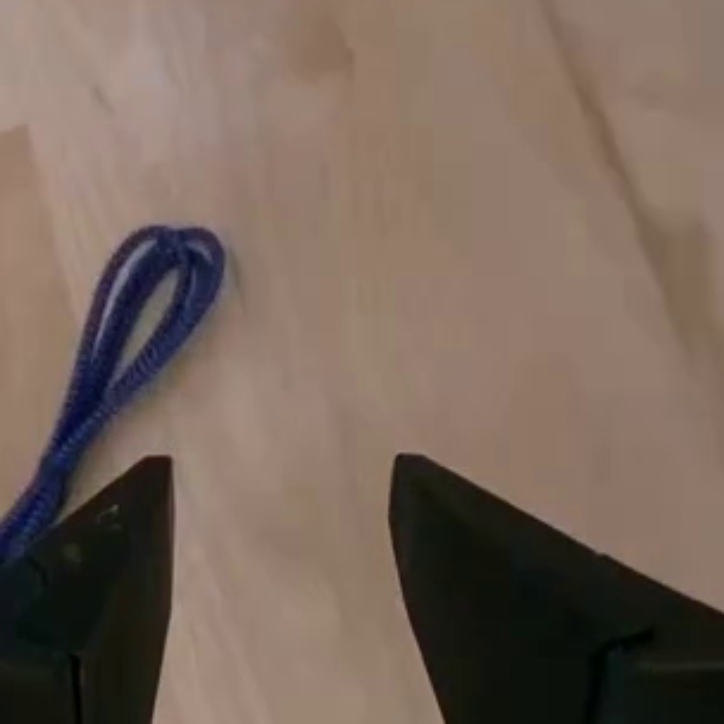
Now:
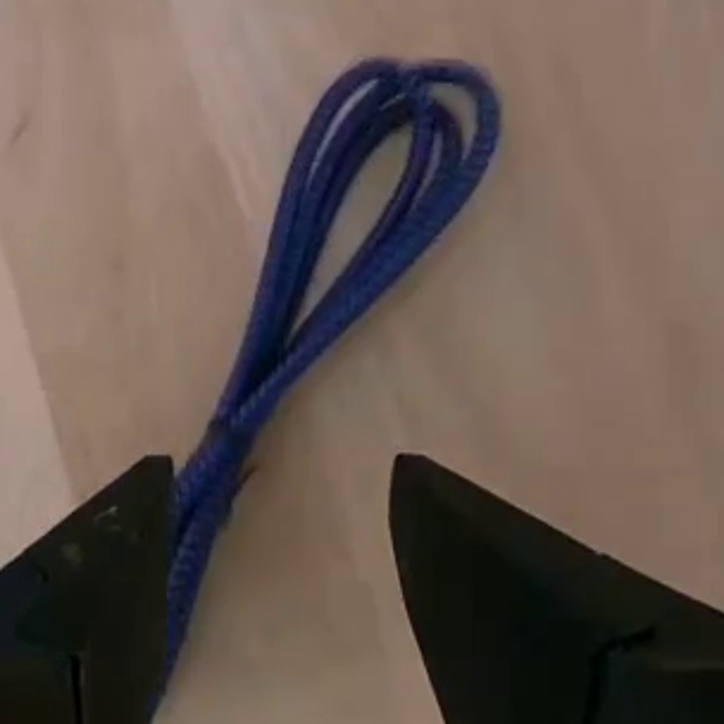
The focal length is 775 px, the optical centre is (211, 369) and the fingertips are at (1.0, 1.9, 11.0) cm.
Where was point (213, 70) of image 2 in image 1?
[62, 223]
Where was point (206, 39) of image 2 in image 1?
[59, 202]
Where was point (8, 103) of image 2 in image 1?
out of view
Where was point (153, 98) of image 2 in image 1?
[24, 241]
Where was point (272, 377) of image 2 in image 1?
[84, 425]
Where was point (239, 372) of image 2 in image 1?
[61, 423]
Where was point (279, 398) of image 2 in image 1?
[89, 443]
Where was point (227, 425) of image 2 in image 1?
[49, 462]
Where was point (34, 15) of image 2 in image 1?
out of view
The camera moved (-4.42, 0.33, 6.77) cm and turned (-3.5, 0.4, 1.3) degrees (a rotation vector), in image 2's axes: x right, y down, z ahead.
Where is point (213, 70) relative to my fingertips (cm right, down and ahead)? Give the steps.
Match in image 1: (62, 223)
Lens distortion: small
Corrected for the turn = (62, 223) rotated by (3.5, -0.4, -1.3) degrees = (50, 177)
Shift in x = 50 - 213 = -163 px
Pixels from centre = 50 - 211 = -161 px
Depth = (focal length * move right - pixels from centre * move ahead) / shift = (775 * (-4.42) - (-161) * 6.77) / (-163) = (-3425.5 - (-1089.97)) / (-163) = -2335.53 / (-163) = 14.3 cm
Right of the camera = (x - centre x) * depth / focal length = (213 - 211) * 14.3 / 775 = 0.0 cm
Down from the camera = (y - centre y) * depth / focal length = (70 - 369) * 14.3 / 775 = -5.5 cm
Offset = (right, down, depth) - fingertips = (0.0, -5.5, 14.3) - (1.0, 1.9, 11.0) = (-1.0, -7.4, 3.3) cm
Would closing now pinch that exact spot? no
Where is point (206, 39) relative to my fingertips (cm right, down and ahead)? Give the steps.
Match in image 1: (59, 202)
Lens distortion: small
Corrected for the turn = (59, 202) rotated by (3.5, -0.4, -1.3) degrees = (47, 155)
Shift in x = 47 - 206 = -159 px
Pixels from centre = 47 - 211 = -164 px
Depth = (focal length * move right - pixels from centre * move ahead) / shift = (775 * (-4.42) - (-164) * 6.77) / (-159) = (-3425.5 - (-1110.28)) / (-159) = -2315.22 / (-159) = 14.6 cm
Right of the camera = (x - centre x) * depth / focal length = (206 - 211) * 14.6 / 775 = -0.1 cm
Down from the camera = (y - centre y) * depth / focal length = (39 - 369) * 14.6 / 775 = -6.2 cm
Offset = (right, down, depth) - fingertips = (-0.1, -6.2, 14.6) - (1.0, 1.9, 11.0) = (-1.1, -8.1, 3.6) cm
Would closing now pinch that exact spot? no
